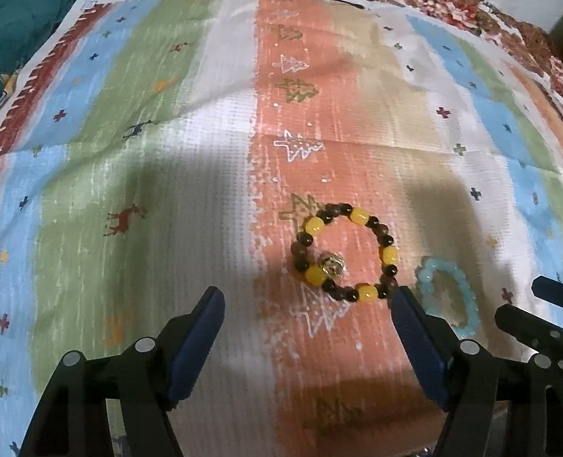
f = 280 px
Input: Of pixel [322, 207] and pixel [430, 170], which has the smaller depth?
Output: pixel [322, 207]
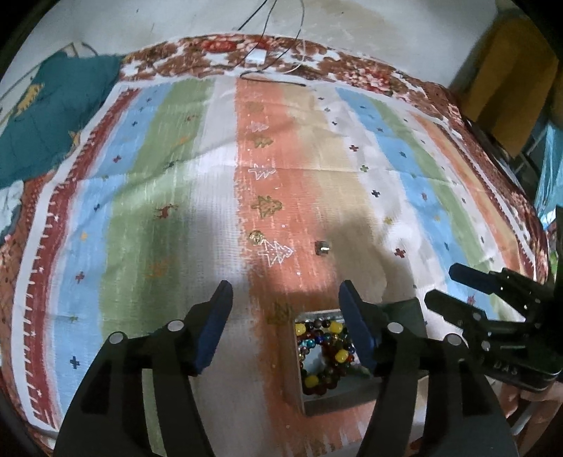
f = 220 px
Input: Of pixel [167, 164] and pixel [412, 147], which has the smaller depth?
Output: pixel [167, 164]
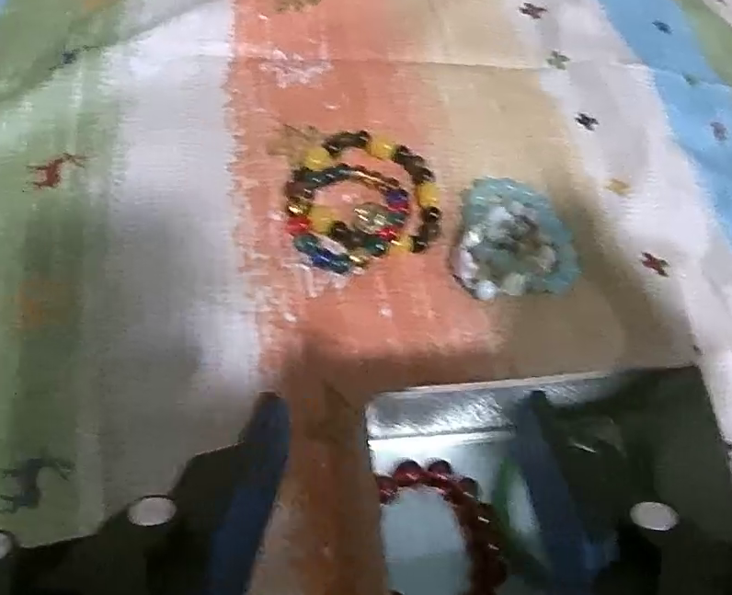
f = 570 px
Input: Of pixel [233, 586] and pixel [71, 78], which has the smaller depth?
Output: pixel [233, 586]
